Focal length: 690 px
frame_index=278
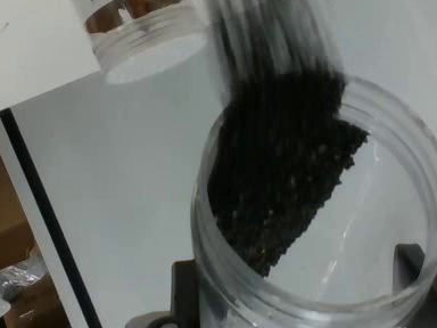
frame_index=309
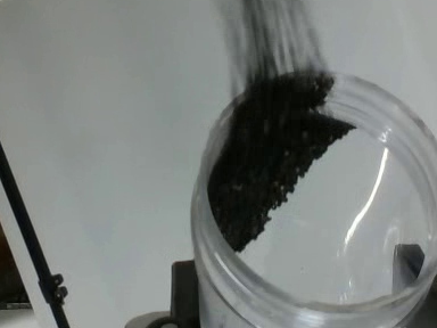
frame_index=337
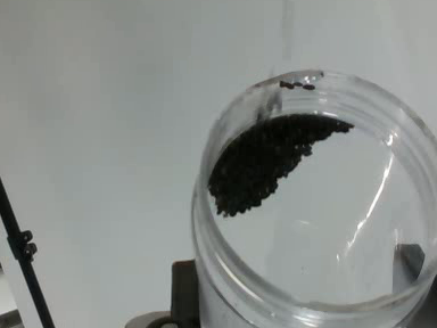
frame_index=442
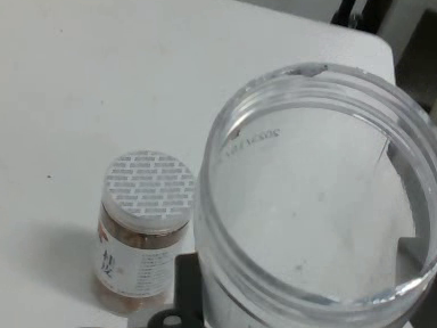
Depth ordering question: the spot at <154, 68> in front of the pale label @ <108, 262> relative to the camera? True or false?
false

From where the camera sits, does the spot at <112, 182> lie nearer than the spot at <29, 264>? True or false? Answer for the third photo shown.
false

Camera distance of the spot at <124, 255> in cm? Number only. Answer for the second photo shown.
112.0

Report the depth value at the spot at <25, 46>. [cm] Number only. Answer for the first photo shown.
64.9

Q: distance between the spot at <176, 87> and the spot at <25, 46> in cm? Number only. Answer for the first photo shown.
47.8

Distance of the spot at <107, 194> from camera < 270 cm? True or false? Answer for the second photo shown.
true

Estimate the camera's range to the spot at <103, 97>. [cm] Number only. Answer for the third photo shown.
109.4

